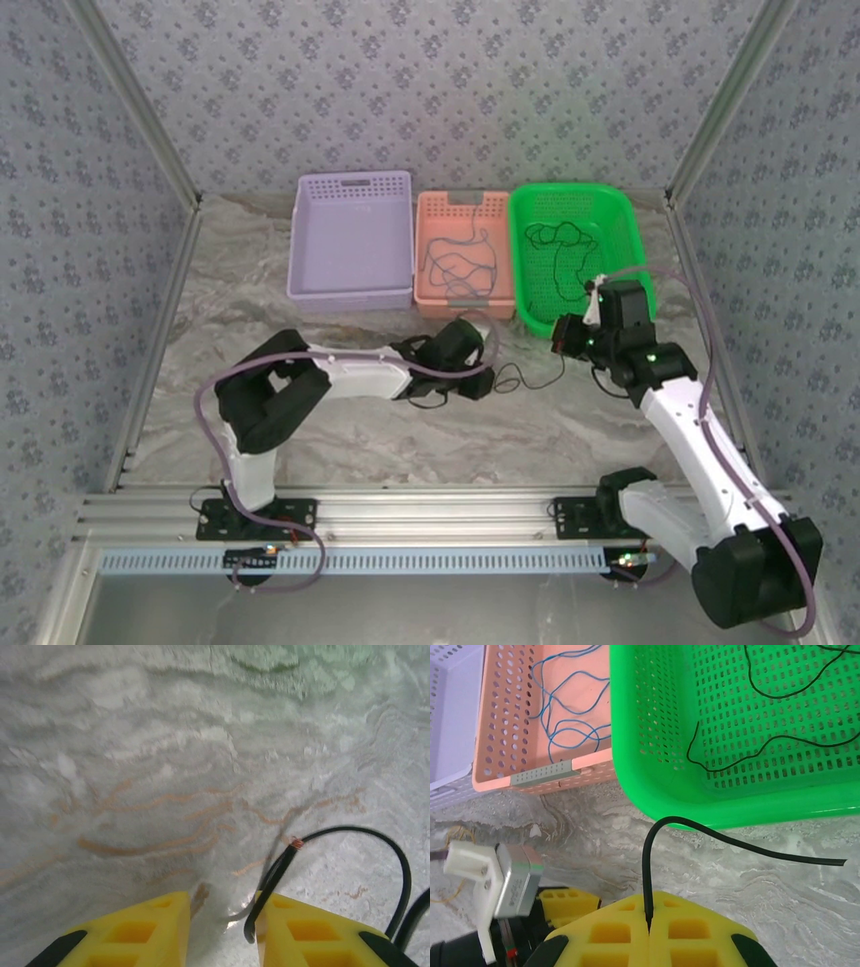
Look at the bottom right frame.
(1) Pick the nearer of the spot at pixel (x=434, y=895) and the spot at pixel (x=540, y=913). Format: JSON
Solution: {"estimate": "spot at pixel (x=540, y=913)"}
(2) Estimate the camera's range to the spot at pixel (x=702, y=713). [inches] Format: JSON
Solution: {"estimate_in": 10.6}
(3) Tell me the distance between the camera and the spot at pixel (x=621, y=656). [inches] Format: JSON
Solution: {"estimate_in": 8.3}
(4) How far away from the viewer does the spot at pixel (x=484, y=714) sit? [inches] Format: JSON
Solution: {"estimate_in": 12.3}
(5) What's the camera depth reading for the spot at pixel (x=498, y=848)? [inches] Format: JSON
Solution: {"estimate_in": 7.4}
(6) How far off is the spot at pixel (x=639, y=804) from whoever took this picture? [inches] Format: JSON
Solution: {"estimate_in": 7.1}
(7) Tell me how far it is between the spot at pixel (x=498, y=848) and the spot at pixel (x=639, y=804). [inches] Format: JSON
Solution: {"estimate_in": 4.2}
